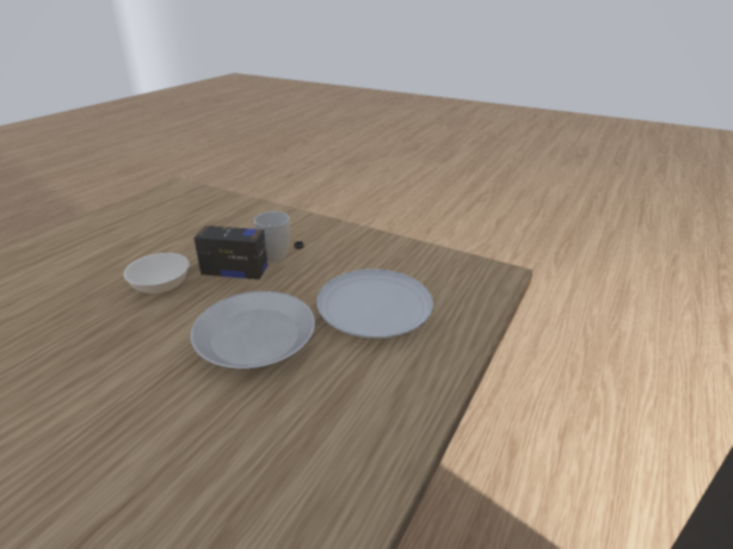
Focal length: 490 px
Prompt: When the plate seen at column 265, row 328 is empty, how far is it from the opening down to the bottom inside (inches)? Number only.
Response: 0.6

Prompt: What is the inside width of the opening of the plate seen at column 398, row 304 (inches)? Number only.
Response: 6.3

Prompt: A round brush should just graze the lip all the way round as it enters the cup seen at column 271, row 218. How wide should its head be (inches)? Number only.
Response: 2.1

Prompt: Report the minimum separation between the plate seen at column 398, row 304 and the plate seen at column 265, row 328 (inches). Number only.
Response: 0.5

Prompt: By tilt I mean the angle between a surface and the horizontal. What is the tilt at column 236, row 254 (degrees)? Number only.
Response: 90

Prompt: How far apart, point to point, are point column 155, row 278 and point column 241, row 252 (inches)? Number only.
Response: 5.7

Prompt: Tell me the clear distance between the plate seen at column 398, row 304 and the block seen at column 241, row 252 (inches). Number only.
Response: 4.3

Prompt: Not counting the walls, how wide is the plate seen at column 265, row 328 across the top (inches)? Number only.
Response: 5.9

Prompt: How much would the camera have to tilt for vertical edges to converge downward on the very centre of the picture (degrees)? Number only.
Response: 58

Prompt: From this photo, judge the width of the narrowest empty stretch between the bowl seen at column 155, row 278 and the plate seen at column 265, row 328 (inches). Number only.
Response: 3.3

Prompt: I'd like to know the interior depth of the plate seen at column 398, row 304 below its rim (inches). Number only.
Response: 0.4

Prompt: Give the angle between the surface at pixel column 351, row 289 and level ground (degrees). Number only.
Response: 2

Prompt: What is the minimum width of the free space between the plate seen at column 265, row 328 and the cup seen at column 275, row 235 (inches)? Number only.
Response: 4.3

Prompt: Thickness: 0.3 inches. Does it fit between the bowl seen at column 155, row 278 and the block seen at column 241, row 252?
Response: Yes.

